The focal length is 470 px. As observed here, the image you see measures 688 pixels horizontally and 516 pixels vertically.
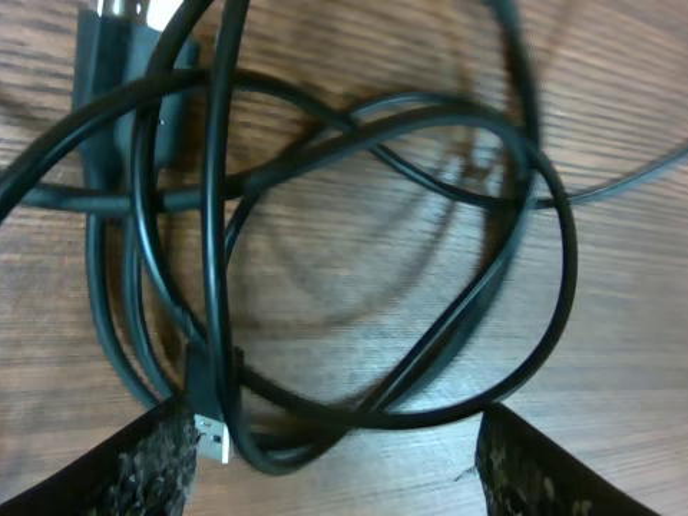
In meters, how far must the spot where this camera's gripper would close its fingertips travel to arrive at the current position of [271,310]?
0.044

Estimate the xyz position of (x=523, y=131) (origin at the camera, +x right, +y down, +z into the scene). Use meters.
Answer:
(0.054, -0.038, 0.140)

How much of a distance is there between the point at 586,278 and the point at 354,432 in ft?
0.342

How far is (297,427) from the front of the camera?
0.145 meters

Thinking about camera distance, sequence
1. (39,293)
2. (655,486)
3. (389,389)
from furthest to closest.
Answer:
(655,486) → (389,389) → (39,293)

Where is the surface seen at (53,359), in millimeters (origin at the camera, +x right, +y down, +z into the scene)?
(-70, 24, 111)

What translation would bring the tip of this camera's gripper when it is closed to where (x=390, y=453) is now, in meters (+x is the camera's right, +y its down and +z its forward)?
(0.018, 0.037, 0.073)

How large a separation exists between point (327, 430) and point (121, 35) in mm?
122

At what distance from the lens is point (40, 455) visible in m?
0.118

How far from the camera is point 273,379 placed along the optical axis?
137 mm

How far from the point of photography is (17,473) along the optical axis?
0.117 meters

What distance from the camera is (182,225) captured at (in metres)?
0.112

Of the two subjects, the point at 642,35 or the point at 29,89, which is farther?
the point at 642,35

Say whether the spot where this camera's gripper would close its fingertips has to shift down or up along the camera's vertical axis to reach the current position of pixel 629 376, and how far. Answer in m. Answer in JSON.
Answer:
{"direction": "down", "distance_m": 0.020}

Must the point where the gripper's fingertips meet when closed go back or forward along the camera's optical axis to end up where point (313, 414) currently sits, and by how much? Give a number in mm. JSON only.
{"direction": "forward", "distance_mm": 34}

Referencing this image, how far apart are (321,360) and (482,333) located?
0.198ft

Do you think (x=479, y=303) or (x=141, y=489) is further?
(x=479, y=303)

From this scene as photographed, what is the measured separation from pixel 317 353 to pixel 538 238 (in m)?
0.085

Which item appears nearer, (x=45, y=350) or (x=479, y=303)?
(x=45, y=350)

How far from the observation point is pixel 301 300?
0.132 metres

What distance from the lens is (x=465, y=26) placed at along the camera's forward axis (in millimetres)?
123

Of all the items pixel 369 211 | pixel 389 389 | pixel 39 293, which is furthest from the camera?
pixel 389 389

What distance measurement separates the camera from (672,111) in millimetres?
164

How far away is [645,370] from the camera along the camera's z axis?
0.215 m

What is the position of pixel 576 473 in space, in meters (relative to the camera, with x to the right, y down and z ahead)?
(0.032, 0.030, 0.064)

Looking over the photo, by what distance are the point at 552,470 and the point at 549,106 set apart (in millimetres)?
114

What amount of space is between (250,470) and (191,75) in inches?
4.64
